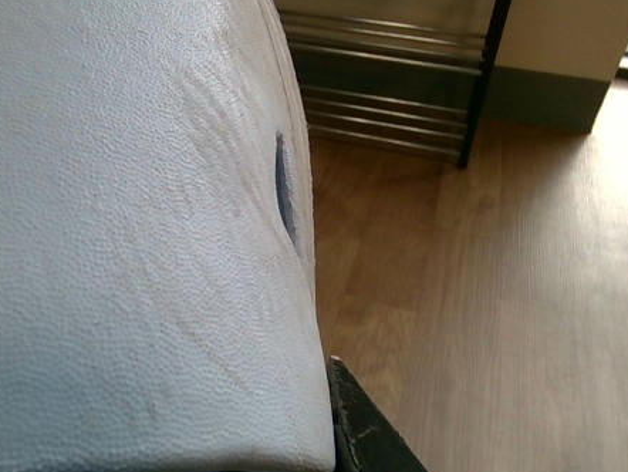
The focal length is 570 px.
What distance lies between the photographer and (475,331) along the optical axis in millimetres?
745

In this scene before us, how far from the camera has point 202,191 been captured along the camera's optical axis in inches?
2.59

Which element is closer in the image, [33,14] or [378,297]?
[33,14]

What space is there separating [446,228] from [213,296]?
872 millimetres

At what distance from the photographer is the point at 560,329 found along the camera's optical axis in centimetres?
76.5

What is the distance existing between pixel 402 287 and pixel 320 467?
0.735 m

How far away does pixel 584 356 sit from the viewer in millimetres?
735

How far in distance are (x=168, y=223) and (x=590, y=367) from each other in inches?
30.23

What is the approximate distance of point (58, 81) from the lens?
6.1 cm

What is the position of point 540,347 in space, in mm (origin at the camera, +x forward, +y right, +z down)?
(736, 285, 141)

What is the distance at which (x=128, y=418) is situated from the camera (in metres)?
0.055

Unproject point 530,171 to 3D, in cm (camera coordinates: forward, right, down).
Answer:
(106.9, 39.2, -11.7)

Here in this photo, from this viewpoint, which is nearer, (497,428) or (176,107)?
(176,107)

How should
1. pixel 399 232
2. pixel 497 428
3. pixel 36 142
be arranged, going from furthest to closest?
pixel 399 232 → pixel 497 428 → pixel 36 142

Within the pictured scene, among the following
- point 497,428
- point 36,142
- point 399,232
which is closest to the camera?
point 36,142

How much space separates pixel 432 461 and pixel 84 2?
0.617m

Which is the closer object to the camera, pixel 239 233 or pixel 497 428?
pixel 239 233

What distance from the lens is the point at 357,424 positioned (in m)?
0.075

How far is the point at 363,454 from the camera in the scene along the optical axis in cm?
7.1

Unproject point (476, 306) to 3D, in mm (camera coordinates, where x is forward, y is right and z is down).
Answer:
(781, 217, 95)

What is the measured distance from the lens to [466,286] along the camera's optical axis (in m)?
0.808

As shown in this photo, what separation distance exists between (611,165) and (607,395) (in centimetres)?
56.7

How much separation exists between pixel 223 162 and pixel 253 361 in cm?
2.5
